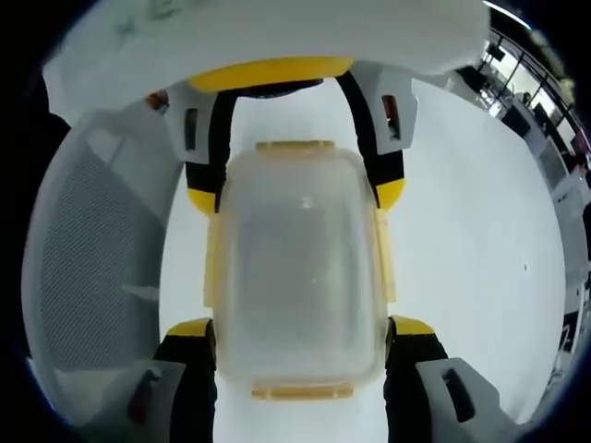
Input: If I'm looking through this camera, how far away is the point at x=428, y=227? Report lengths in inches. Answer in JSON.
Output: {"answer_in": 7.8}
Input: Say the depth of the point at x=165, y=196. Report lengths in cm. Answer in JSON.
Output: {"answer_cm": 22.3}
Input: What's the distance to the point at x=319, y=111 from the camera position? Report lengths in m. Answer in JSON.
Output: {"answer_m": 0.263}
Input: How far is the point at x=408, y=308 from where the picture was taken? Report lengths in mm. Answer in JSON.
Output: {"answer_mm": 169}
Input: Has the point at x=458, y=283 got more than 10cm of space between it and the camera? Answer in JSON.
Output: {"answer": true}
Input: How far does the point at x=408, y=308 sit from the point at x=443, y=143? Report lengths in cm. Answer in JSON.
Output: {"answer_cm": 28.4}
